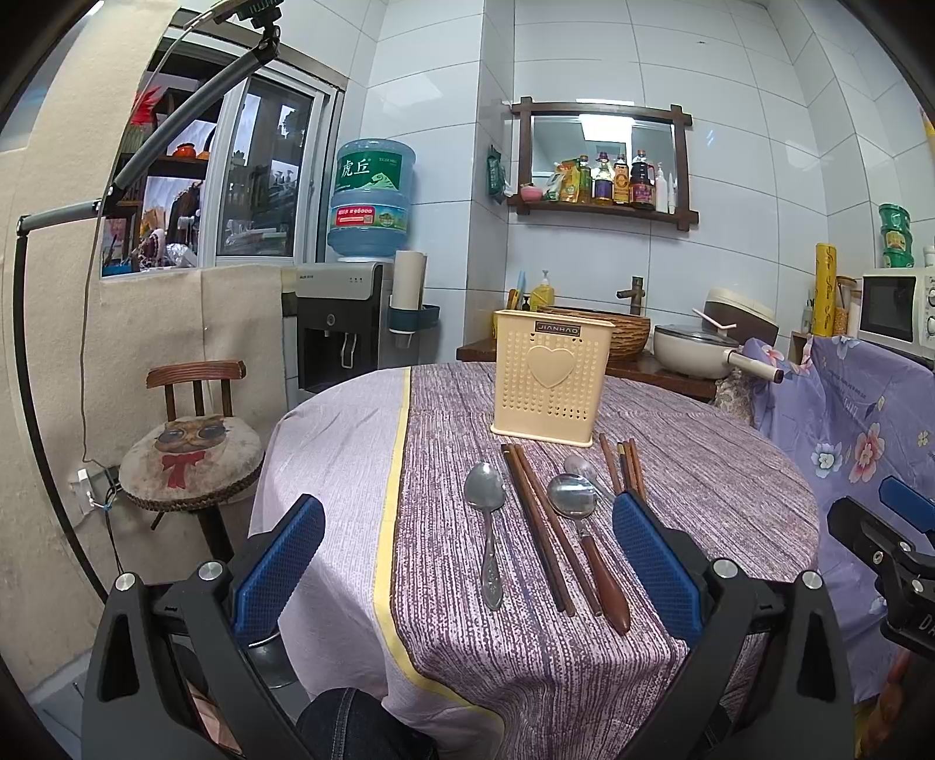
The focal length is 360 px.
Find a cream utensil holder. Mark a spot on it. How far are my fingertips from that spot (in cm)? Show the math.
Where the fingertips would meet: pixel (468, 485), depth: about 13.1 cm
Cream utensil holder: pixel (551, 380), depth: about 41.8 cm
Forward = object depth - fingertip depth = 41.8 - 13.1 = 28.7 cm
Right of the fingertips: about 9.9 cm
Down from the fingertips: about -4.8 cm
Distance = sqrt(forward^2 + right^2 + down^2) = sqrt(28.7^2 + 9.9^2 + (-4.8)^2) = 30.7 cm
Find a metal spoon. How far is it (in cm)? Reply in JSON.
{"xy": [487, 527], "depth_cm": 26.9}
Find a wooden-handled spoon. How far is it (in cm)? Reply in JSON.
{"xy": [606, 586], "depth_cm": 20.3}
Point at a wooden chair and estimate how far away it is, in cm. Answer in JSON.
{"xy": [193, 445], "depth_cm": 53.1}
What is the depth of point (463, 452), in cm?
39.7
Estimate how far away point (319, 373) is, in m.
1.088
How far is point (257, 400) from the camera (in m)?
0.966
